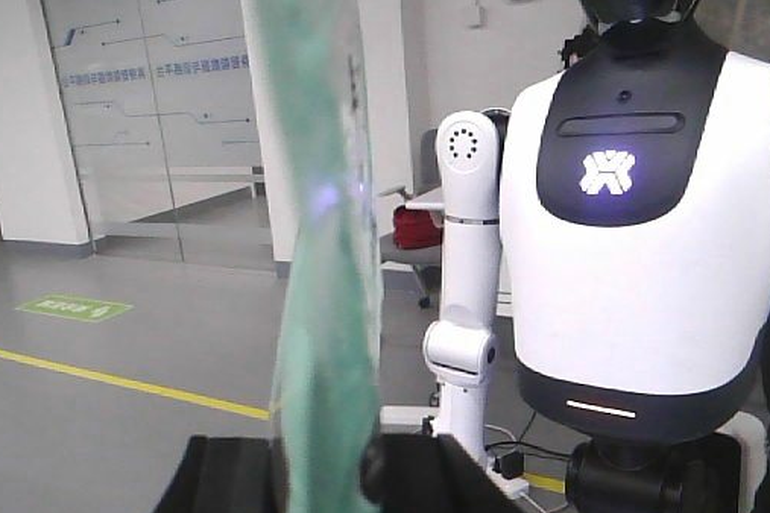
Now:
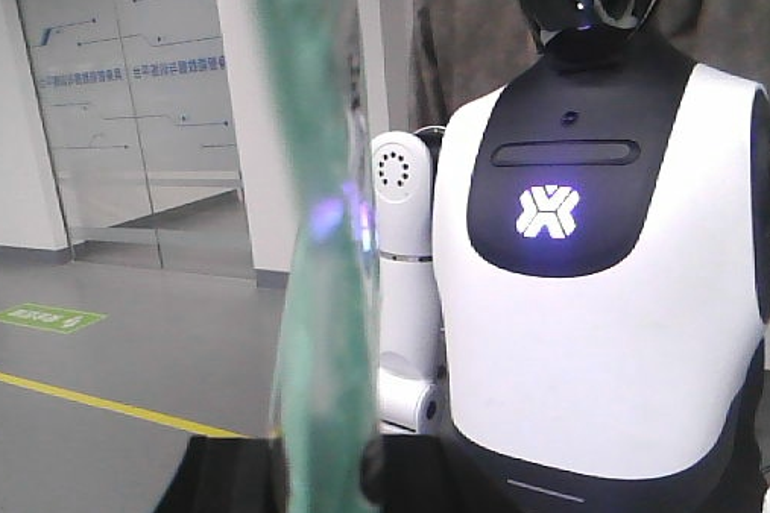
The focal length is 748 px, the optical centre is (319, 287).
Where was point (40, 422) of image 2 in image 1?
[78, 403]
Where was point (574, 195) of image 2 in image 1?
[630, 158]
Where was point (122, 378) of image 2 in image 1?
[153, 363]
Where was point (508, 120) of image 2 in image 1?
[569, 99]
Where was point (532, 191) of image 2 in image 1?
[594, 156]
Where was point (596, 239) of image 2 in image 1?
[649, 193]
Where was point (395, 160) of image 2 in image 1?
[465, 135]
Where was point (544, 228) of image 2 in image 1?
[604, 186]
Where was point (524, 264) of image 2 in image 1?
[587, 217]
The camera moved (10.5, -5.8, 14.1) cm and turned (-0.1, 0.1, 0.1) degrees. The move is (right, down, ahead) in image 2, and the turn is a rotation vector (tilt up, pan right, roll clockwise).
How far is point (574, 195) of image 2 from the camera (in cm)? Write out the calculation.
Same point in image 1: (630, 158)
Lens distortion: small
With the camera's turn undone = (630, 158) rotated by (0.1, -0.1, -0.1) degrees = (628, 156)
Shift in x = 628 − 574 = 54 px
Pixels from centre = 628 − 319 = 309 px
Depth = (focal length × move right − pixels from centre × move ahead) ÷ shift = (748 × 10.5 − 309 × 14.1) ÷ 54 = (7854 − 4356.9) ÷ 54 = 3497.1 ÷ 54 = 64.8 cm
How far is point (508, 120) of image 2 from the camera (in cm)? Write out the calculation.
Same point in image 1: (569, 99)
Lens distortion: small
With the camera's turn undone = (569, 99) rotated by (0.1, -0.1, -0.1) degrees = (567, 97)
Shift in x = 567 − 508 = 59 px
Pixels from centre = 567 − 319 = 248 px
Depth = (focal length × move right − pixels from centre × move ahead) ÷ shift = (748 × 10.5 − 248 × 14.1) ÷ 59 = (7854 − 3496.8) ÷ 59 = 4357.2 ÷ 59 = 73.9 cm
